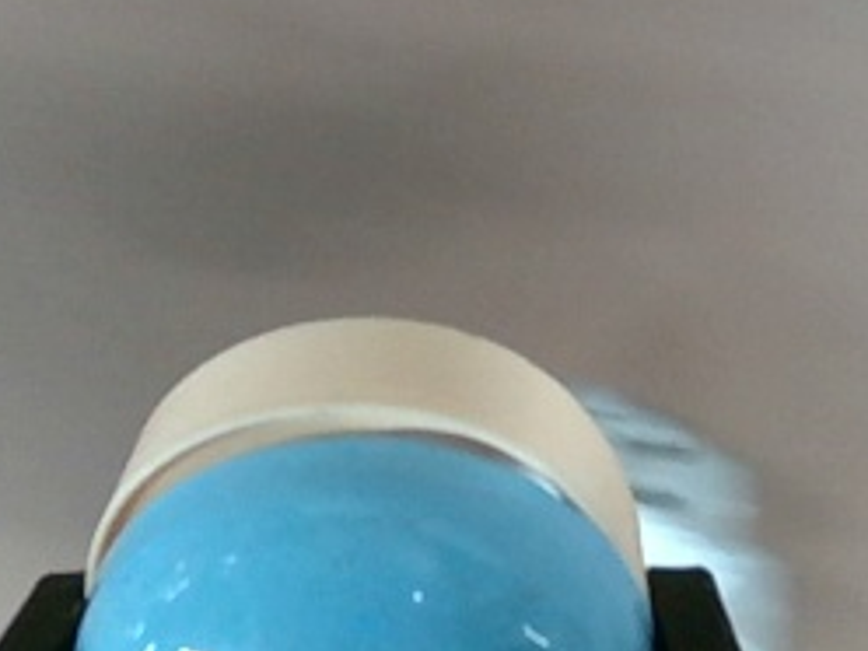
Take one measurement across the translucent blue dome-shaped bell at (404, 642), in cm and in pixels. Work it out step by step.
Real size ≈ 5.4 cm
Edges: (78, 642), (649, 642)
Size in pixels = 649 - 78 = 571 px
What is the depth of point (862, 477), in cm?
31.4
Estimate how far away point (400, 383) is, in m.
0.14
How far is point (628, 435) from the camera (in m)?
0.30
